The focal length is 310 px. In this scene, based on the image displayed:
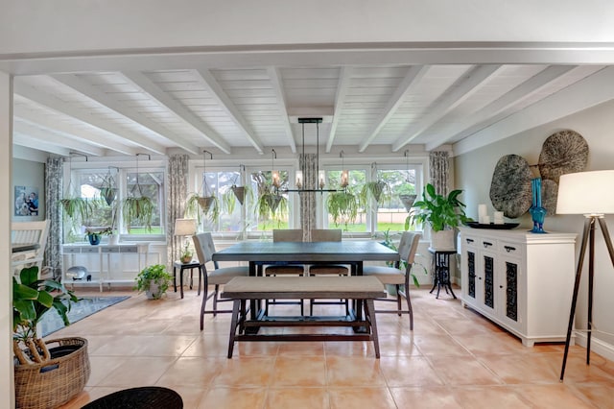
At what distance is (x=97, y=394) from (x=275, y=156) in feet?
13.2

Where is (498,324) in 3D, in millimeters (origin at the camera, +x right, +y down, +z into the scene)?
(2047, 1277, 3318)

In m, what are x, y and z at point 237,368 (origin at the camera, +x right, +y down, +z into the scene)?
(-0.57, 1.34, 2.54)

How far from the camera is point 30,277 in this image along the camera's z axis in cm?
208

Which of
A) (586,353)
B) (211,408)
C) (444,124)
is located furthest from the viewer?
(444,124)

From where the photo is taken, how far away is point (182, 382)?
2.33 metres

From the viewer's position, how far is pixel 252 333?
3262 millimetres

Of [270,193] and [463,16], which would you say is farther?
[270,193]

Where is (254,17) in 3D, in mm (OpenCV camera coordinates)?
(-265, -947, 1574)

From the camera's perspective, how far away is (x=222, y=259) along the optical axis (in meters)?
3.20

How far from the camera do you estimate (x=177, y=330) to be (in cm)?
334

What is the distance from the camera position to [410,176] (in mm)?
5555

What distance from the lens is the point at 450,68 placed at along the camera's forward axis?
95.4 inches

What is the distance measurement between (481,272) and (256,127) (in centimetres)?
332

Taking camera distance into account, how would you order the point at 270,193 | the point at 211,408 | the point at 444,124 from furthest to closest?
1. the point at 270,193
2. the point at 444,124
3. the point at 211,408

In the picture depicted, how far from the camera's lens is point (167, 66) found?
1.74m

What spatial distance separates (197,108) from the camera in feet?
10.9

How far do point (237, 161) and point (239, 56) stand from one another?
13.2ft

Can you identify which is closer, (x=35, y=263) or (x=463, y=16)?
(x=463, y=16)

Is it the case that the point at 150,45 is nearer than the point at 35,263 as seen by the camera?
Yes

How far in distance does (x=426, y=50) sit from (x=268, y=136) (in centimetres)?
334

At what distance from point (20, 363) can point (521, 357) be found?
12.4 feet

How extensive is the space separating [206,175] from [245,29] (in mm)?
4277
